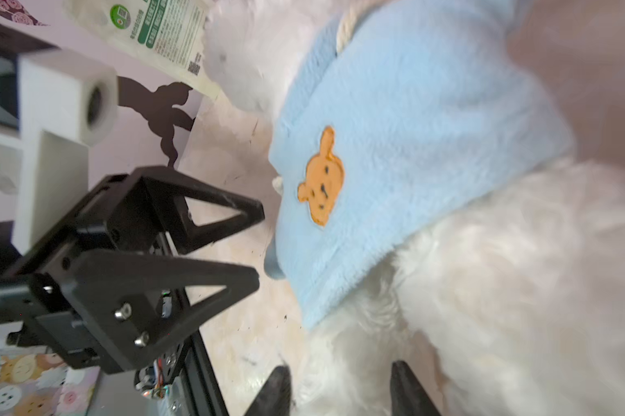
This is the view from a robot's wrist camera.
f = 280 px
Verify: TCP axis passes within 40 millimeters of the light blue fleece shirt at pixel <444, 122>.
No
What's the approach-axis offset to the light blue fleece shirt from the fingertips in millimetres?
21 millimeters
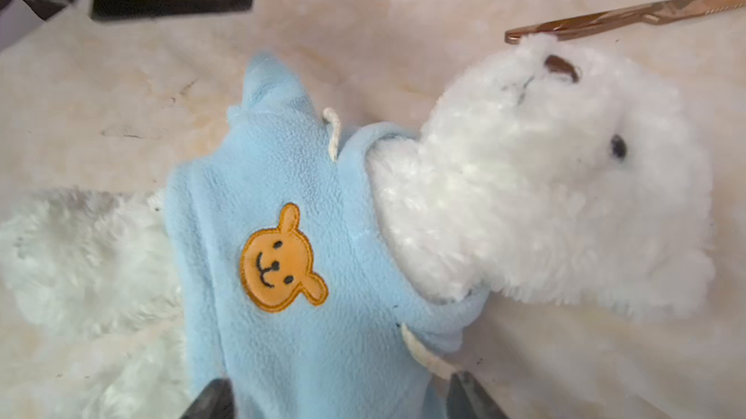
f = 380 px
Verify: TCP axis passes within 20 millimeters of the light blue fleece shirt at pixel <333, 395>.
No
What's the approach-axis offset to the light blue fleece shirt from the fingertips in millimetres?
23 millimeters
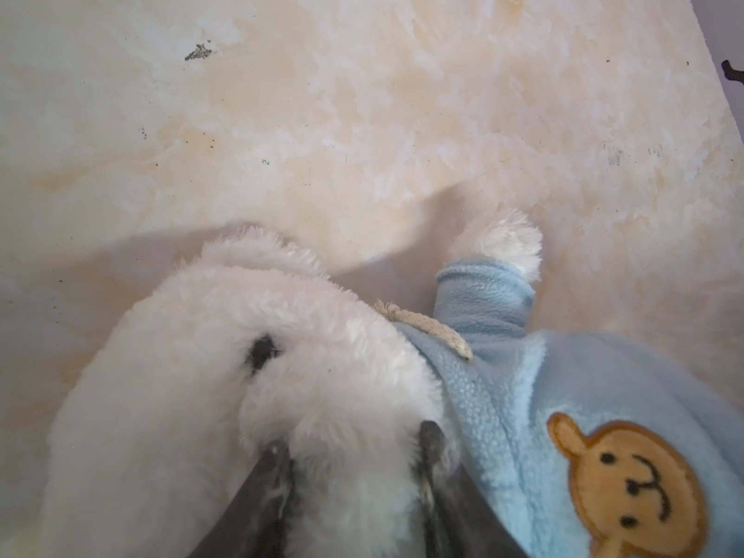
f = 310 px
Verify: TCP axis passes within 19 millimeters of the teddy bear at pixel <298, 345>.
No
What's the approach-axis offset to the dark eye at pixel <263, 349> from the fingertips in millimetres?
11 millimeters
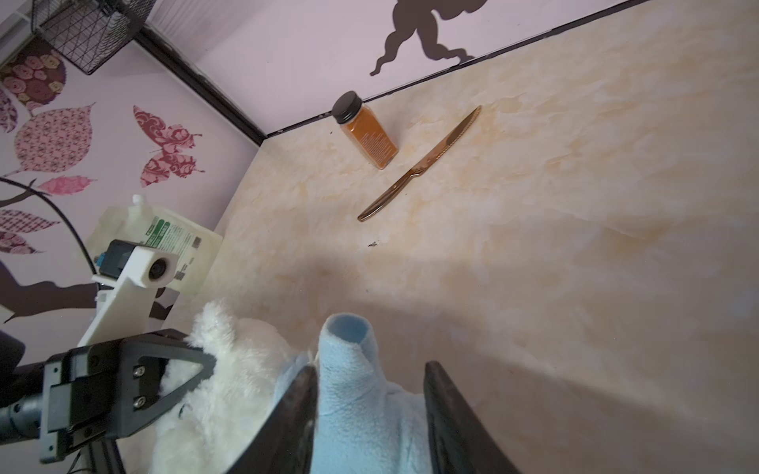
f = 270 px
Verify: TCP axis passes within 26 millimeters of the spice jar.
No
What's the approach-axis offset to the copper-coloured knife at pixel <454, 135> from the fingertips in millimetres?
305 millimeters
